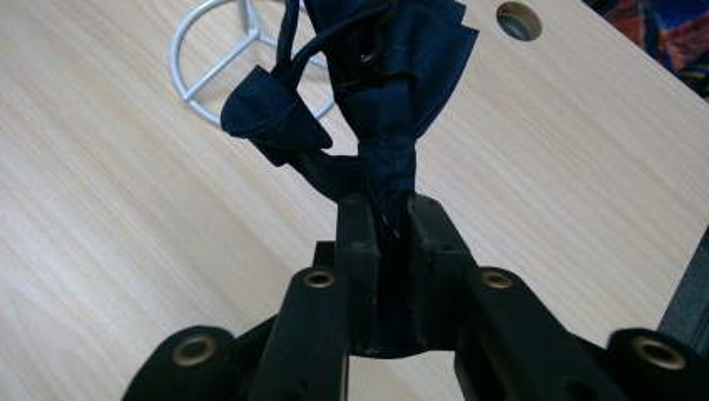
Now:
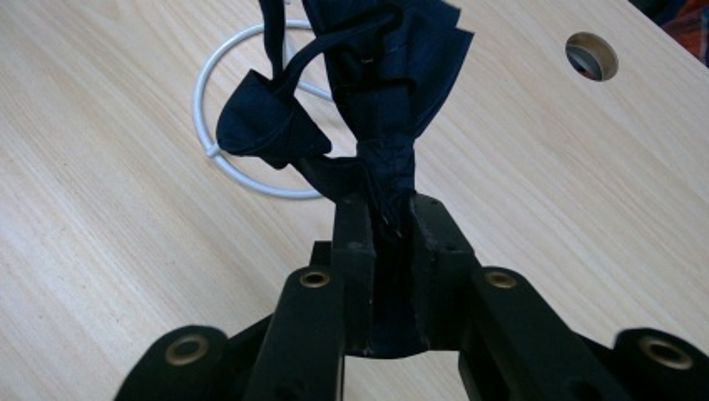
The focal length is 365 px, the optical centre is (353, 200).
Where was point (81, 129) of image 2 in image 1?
[70, 80]
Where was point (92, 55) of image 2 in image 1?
[79, 19]
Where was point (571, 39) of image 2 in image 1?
[501, 7]
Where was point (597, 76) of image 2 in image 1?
[526, 38]
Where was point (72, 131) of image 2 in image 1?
[63, 81]
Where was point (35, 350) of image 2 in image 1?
[37, 258]
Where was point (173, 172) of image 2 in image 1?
[153, 115]
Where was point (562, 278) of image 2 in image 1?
[494, 200]
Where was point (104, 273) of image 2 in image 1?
[95, 196]
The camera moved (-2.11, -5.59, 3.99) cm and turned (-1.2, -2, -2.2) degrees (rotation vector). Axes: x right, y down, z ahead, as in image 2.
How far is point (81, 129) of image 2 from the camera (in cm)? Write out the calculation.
Match in image 1: (70, 80)
Lens distortion: small
With the camera's turn undone = (70, 80) rotated by (1.2, 2, 2.2) degrees = (93, 64)
Disparity in y = 64 - 129 = -65 px
Pixels from centre = 64 - 200 = -136 px
Depth = (focal length × move down - pixels from centre × move ahead) / disparity = (365 × (-5.59) - (-136) × 3.99) / (-65) = (-2040.35 - (-542.64)) / (-65) = -1497.71 / (-65) = 23.0 cm
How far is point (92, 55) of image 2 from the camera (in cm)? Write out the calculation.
Match in image 1: (79, 19)
Lens distortion: small
With the camera's turn undone = (79, 19) rotated by (1.2, 2, 2.2) degrees = (103, 4)
Disparity in y = 4 - 55 = -51 px
Pixels from centre = 4 - 200 = -196 px
Depth = (focal length × move down - pixels from centre × move ahead) / disparity = (365 × (-5.59) - (-196) × 3.99) / (-51) = (-2040.35 - (-782.04)) / (-51) = -1258.31 / (-51) = 24.7 cm
